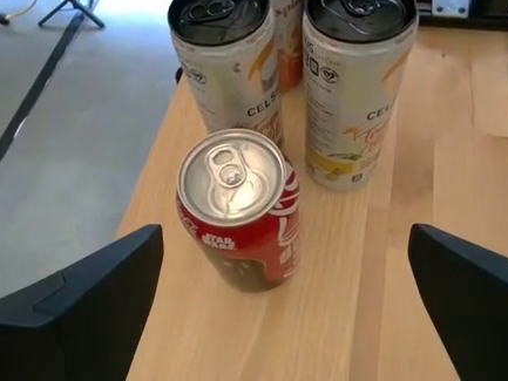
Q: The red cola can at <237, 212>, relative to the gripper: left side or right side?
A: left
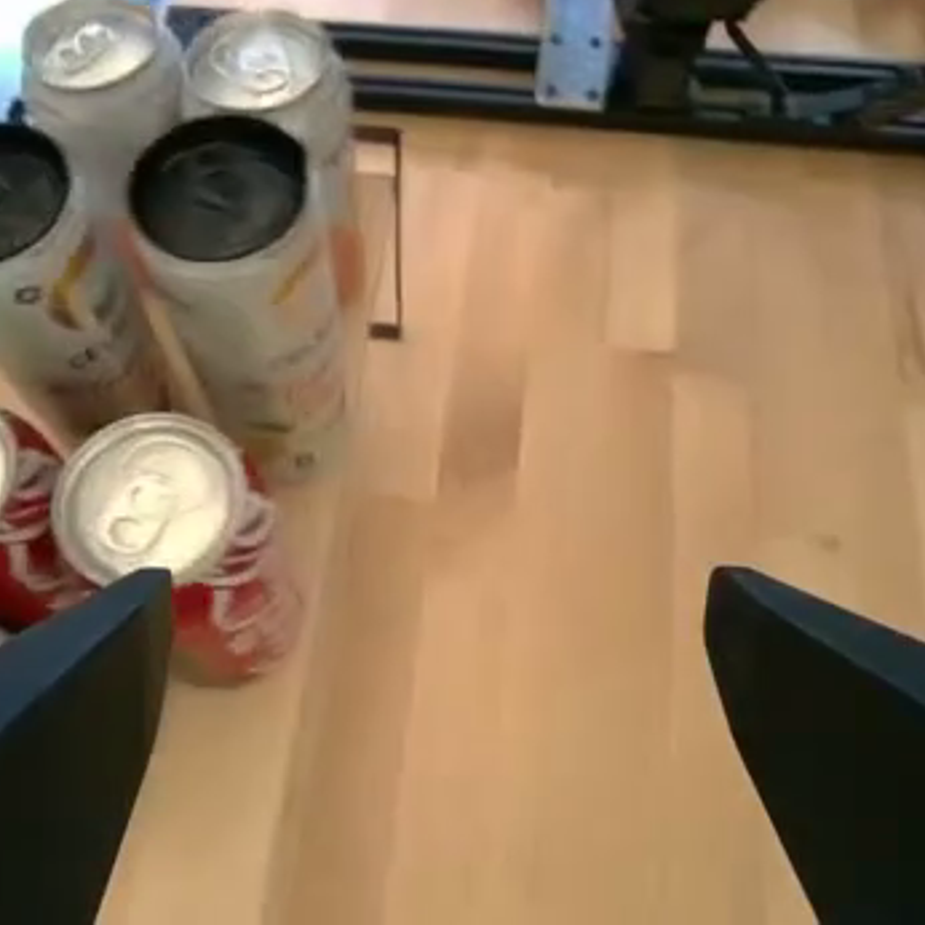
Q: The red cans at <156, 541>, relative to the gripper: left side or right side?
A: left
